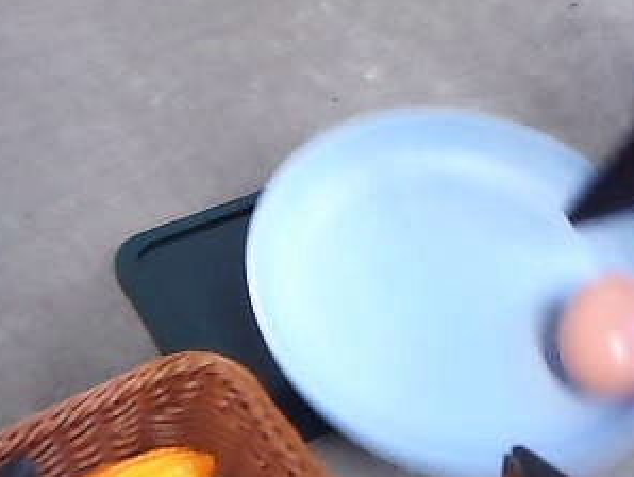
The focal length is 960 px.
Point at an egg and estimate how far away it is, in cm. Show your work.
Location: (609, 331)
Edge pixels: (611, 273), (611, 397)
Apparent size = 397 - 273 = 124 px
Physical size ≈ 6.2 cm
Depth = focal length × physical size / apparent size = 960 × 6.2 / 124 = 48.0 cm
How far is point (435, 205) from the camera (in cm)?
53.3
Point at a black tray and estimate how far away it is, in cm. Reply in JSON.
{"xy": [179, 271], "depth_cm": 57.6}
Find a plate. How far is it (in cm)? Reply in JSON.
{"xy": [415, 254], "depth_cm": 51.8}
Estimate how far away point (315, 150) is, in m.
0.529
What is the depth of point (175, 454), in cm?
44.4
